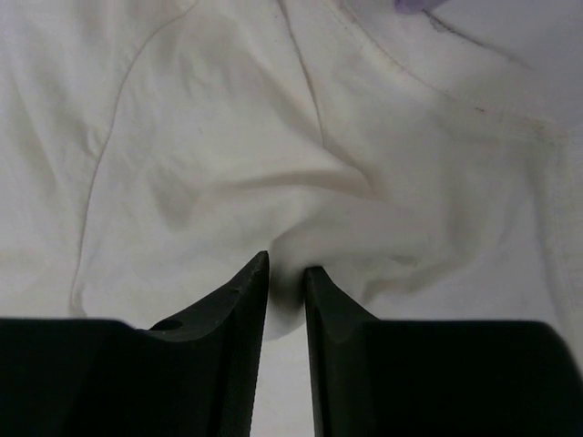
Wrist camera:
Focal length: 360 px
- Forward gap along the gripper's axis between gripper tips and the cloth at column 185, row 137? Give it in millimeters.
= 45
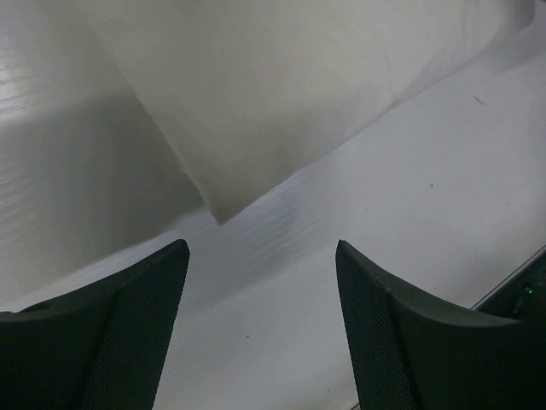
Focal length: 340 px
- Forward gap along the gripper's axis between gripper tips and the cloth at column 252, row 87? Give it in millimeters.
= 51
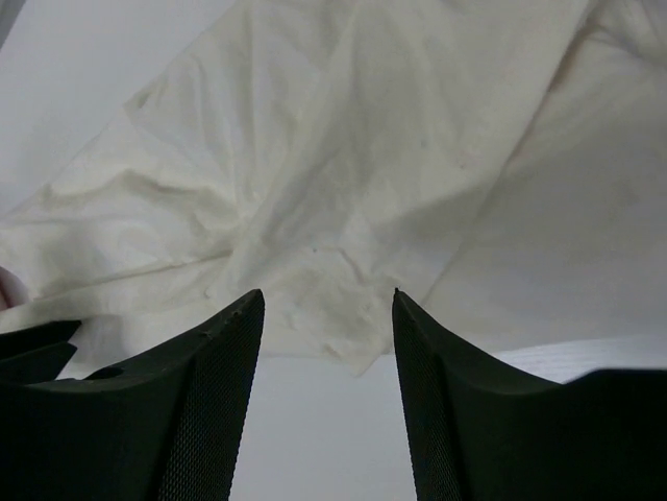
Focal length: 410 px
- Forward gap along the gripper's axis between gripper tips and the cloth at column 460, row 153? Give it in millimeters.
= 64
